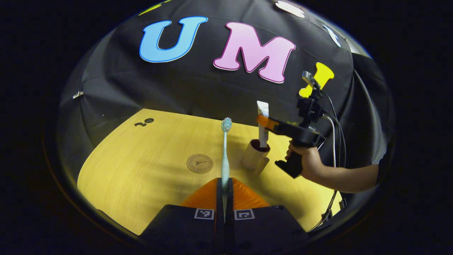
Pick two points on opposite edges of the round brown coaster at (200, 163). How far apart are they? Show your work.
Physical span ≈ 9.0 cm
Edges: (186, 163), (213, 163)
Apparent span = 213 − 186 = 27 px
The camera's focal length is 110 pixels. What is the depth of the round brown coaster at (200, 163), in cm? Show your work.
Distance = focal length × physical span ÷ apparent span = 110 × 9.0 ÷ 27 = 36.7 cm
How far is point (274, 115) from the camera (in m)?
0.63
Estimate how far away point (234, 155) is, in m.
0.43
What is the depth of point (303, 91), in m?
0.50
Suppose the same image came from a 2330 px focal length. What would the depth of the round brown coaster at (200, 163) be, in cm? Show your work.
Distance = focal length × physical span ÷ apparent span = 2330 × 9.0 ÷ 27 = 776.7 cm
